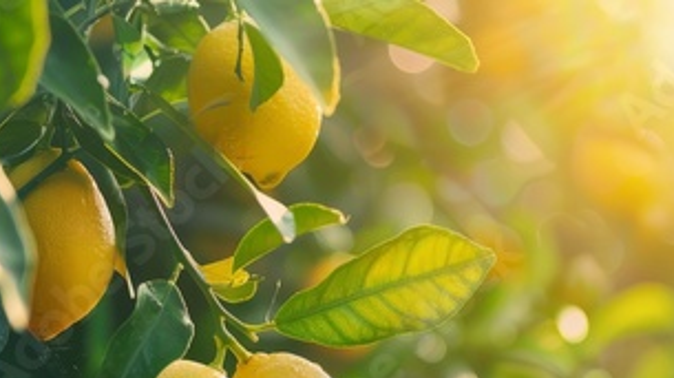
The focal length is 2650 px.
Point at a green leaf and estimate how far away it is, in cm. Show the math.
Position in the image: (390, 290)
Opposite edges: (279, 330), (491, 253)
Size in the image = sqrt((491 - 279)^2 + (330 - 253)^2) = 226 px
True size ≈ 10.0 cm
Depth = focal length * true size / size in the image = 2650 * 10.0 / 226 = 117.3 cm
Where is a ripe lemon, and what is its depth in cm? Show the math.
Position in the image: (65, 244)
Opposite edges: (58, 151), (69, 326)
Size in the image = sqrt((69 - 58)^2 + (326 - 151)^2) = 175 px
True size ≈ 7.6 cm
Depth = focal length * true size / size in the image = 2650 * 7.6 / 175 = 115.1 cm
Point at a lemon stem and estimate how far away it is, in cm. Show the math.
Position in the image: (202, 286)
Opposite edges: (146, 193), (246, 359)
Size in the image = sqrt((246 - 146)^2 + (359 - 193)^2) = 194 px
True size ≈ 8.7 cm
Depth = focal length * true size / size in the image = 2650 * 8.7 / 194 = 118.8 cm
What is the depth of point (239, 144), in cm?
119.0
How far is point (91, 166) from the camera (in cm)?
118.8
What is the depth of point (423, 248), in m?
1.165
